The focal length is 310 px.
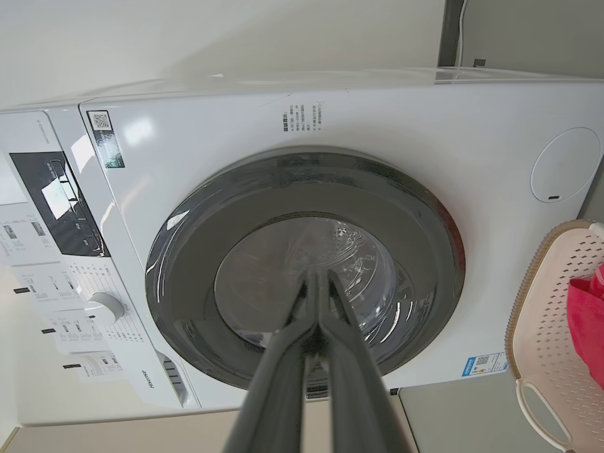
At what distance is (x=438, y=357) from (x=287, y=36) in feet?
2.444

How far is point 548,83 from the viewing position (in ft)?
1.183

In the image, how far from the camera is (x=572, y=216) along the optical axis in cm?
45.6

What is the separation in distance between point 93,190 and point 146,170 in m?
0.081

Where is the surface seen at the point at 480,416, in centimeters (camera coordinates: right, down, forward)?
(50.5, 54.0, 83.8)

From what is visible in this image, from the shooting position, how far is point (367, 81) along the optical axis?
0.389 meters

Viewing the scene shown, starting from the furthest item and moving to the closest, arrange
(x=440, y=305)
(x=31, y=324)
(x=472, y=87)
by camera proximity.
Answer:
(x=31, y=324), (x=440, y=305), (x=472, y=87)

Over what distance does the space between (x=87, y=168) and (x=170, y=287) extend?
0.190 meters

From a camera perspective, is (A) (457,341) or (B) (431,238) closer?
(B) (431,238)

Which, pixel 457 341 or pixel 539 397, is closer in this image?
pixel 539 397

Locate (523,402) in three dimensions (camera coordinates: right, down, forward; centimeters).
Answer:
(32.6, 26.0, 43.0)

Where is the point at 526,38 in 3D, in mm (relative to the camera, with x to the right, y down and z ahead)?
(408, -342, 527)

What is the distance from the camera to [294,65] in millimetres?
670

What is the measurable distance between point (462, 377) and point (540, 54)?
66.2cm

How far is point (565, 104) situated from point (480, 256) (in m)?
0.242

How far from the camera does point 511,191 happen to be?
0.429 metres

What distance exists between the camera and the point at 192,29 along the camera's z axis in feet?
2.084

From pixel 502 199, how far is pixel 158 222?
49.0cm

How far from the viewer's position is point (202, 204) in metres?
0.374

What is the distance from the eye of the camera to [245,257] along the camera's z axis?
0.471m

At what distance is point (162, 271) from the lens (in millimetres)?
429

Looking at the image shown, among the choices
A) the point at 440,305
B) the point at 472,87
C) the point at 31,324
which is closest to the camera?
the point at 472,87

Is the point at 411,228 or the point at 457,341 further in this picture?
the point at 457,341
